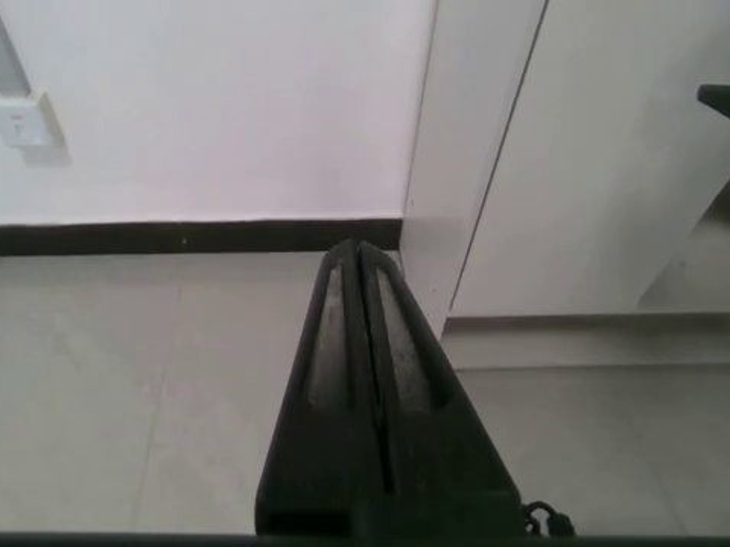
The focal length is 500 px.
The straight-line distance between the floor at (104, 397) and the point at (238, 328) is 18 cm.
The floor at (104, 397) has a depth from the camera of 54 cm.
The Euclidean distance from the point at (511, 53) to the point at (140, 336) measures 51 cm.
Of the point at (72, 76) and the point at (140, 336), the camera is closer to the point at (72, 76).
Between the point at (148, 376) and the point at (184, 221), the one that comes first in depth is the point at (148, 376).
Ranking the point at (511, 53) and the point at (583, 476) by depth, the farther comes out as the point at (583, 476).
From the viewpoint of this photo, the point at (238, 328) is 63 cm away.
